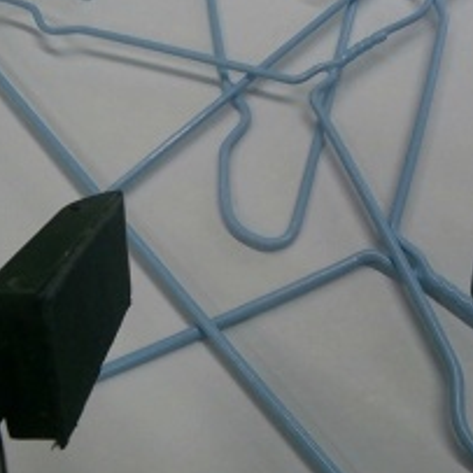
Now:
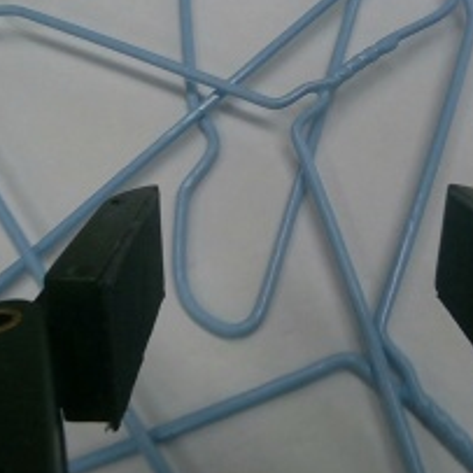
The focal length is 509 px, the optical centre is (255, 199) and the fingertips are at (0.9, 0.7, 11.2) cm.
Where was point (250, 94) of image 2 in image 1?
[274, 74]
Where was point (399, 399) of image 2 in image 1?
[417, 280]
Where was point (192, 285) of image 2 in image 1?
[237, 216]
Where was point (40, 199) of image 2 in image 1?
[102, 162]
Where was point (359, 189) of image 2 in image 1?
[367, 139]
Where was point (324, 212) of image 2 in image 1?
[342, 154]
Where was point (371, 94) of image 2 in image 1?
[369, 75]
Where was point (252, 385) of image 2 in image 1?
[292, 281]
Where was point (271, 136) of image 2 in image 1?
[292, 108]
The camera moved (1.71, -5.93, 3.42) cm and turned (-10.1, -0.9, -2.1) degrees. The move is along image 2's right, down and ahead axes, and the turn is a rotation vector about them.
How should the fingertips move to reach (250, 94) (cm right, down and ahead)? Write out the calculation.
Same point in image 1: (274, 74)
Lens distortion: small
With the camera's turn undone = (274, 74) rotated by (10.1, 0.9, 2.1) degrees = (290, -26)
Disparity in y = -26 − 94 = -120 px
Pixels from centre = -26 − 199 = -225 px
Depth = (focal length × move down − pixels from centre × move ahead) / disparity = (509 × (-5.93) − (-225) × 3.42) / (-120) = (-3018.37 − (-769.5)) / (-120) = -2248.87 / (-120) = 18.7 cm
Right of the camera = (x − centre x) × depth / focal length = (250 − 255) × 18.7 / 509 = -0.2 cm
Down from the camera = (y − centre y) × depth / focal length = (94 − 199) × 18.7 / 509 = -3.9 cm
Offset = (right, down, depth) − fingertips = (-0.2, -3.9, 18.7) − (0.9, 0.7, 11.2) = (-1.1, -4.6, 7.5) cm
Between the fingers? no
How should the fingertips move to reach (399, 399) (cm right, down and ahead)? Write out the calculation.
Same point in image 1: (417, 280)
Lens distortion: small
With the camera's turn undone = (417, 280) rotated by (10.1, 0.9, 2.1) degrees = (422, 196)
Disparity in y = 196 − 399 = -203 px
Pixels from centre = 196 − 199 = -3 px
Depth = (focal length × move down − pixels from centre × move ahead) / disparity = (509 × (-5.93) − (-3) × 3.42) / (-203) = (-3018.37 − (-10.26)) / (-203) = -3008.11 / (-203) = 14.8 cm
Right of the camera = (x − centre x) × depth / focal length = (399 − 255) × 14.8 / 509 = 4.2 cm
Down from the camera = (y − centre y) × depth / focal length = (399 − 199) × 14.8 / 509 = 5.8 cm
Offset = (right, down, depth) − fingertips = (4.2, 5.8, 14.8) − (0.9, 0.7, 11.2) = (3.3, 5.1, 3.6) cm
Between the fingers? no
